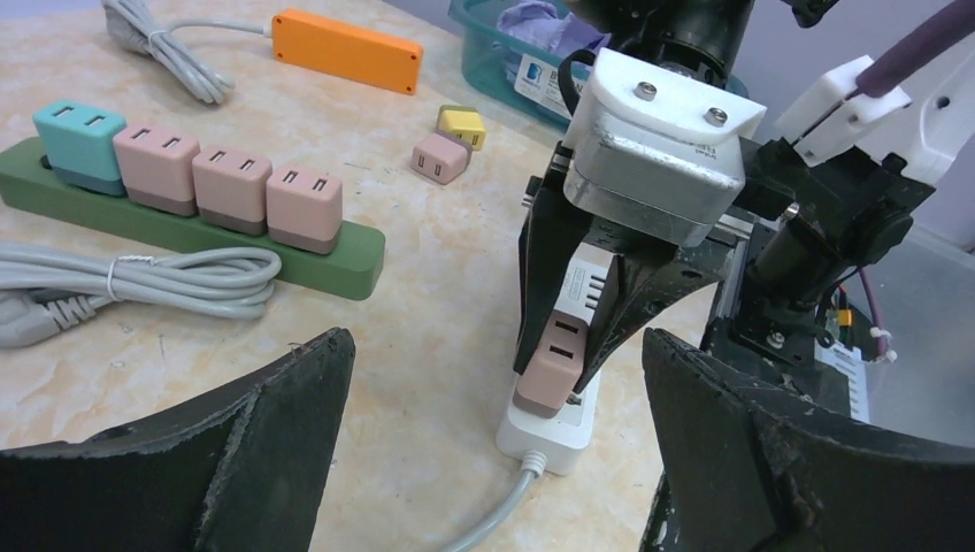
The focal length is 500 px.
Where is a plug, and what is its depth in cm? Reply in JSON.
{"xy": [156, 152], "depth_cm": 28.2}
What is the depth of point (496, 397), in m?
0.316
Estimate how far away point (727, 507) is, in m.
0.094
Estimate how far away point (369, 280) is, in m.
0.334
